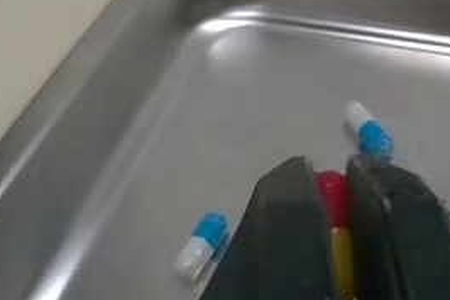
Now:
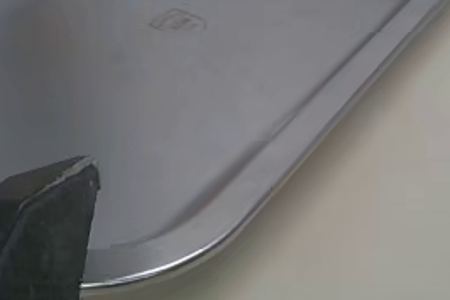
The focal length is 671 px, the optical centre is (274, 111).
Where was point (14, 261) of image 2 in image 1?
on the gripper
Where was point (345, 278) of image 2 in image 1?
out of view
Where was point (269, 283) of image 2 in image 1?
out of view
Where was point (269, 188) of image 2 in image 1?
out of view
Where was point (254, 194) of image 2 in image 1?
out of view
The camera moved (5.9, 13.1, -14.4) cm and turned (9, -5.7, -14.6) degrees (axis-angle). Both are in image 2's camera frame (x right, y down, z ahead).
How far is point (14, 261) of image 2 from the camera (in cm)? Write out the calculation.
Match in image 1: it moves with the camera, so can't triangulate
Estimated depth ≈ 6.9 cm
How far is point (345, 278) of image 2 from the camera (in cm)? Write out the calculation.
Match in image 1: out of view, so can't triangulate
Estimated depth ≈ 17.6 cm
